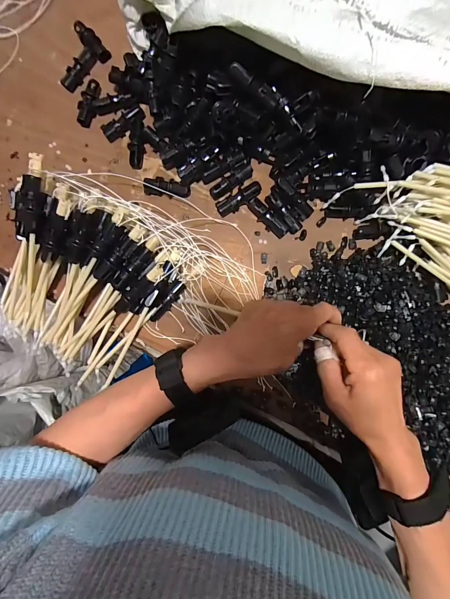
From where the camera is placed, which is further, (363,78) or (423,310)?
(423,310)

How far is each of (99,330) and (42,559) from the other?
275 millimetres

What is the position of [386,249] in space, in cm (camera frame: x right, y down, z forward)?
(21.3, -6.5, 39.6)

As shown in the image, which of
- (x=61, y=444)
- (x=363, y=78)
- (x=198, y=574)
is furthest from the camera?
(x=363, y=78)

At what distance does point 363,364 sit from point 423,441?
191 mm

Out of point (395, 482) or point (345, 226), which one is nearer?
point (395, 482)

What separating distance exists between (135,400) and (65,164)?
0.39 meters

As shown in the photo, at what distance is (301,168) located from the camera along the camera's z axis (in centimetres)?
41.1

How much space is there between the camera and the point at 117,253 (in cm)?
36.6

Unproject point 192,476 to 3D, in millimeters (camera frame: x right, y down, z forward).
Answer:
(-25, 135, 230)

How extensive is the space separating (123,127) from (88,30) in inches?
6.45

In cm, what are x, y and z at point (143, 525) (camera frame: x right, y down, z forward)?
(-5.1, 14.2, 18.9)

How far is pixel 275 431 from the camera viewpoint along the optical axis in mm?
386

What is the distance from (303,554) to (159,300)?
29.4 cm

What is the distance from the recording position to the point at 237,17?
11.57 inches

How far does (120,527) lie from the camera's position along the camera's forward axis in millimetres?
191

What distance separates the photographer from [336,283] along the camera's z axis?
0.40 meters

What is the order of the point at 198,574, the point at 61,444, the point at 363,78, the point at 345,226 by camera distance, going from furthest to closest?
1. the point at 345,226
2. the point at 363,78
3. the point at 61,444
4. the point at 198,574

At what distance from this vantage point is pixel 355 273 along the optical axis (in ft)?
1.29

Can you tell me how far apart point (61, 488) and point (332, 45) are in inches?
17.81

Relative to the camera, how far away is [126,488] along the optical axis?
0.744 ft

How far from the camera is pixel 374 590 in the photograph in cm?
19.5

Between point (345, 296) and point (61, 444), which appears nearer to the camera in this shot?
point (61, 444)
